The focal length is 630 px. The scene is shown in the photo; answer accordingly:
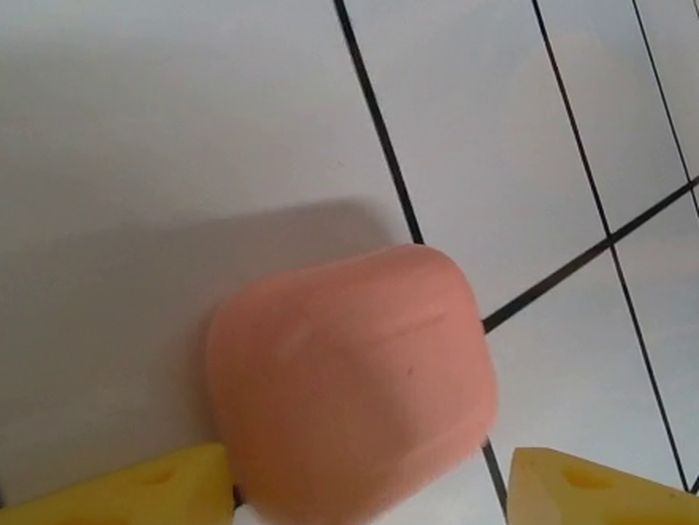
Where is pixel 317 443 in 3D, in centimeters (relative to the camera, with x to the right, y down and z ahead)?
(-0.5, 2.8, 9.7)

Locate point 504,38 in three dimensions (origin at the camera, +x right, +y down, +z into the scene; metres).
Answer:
(0.049, -0.071, 0.195)

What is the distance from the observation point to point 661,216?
25.7cm

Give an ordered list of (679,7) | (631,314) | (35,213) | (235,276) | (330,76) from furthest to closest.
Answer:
(679,7) → (631,314) → (330,76) → (235,276) → (35,213)

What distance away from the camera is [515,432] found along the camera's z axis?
0.537ft

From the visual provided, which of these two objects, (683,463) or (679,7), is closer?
(683,463)

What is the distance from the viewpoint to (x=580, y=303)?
19.8 centimetres

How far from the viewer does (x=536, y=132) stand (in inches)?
7.82

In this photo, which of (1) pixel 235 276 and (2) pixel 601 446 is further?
(2) pixel 601 446

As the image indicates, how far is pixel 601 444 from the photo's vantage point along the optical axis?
192mm

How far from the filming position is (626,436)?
20.4 cm

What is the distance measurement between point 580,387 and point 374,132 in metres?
0.103

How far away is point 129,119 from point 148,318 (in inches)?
1.32

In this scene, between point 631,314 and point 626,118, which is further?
point 626,118

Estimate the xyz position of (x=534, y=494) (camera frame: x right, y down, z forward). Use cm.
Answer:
(2.4, 3.0, 8.0)

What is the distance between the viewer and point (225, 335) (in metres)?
0.098

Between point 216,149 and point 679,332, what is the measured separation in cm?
21.1

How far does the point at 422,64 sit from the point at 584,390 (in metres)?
0.109

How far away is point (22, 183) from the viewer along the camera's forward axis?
93mm

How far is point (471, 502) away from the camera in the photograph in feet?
0.482

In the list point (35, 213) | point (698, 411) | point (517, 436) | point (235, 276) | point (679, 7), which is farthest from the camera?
point (679, 7)

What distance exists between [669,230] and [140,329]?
234mm

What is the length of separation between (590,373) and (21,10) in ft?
0.578
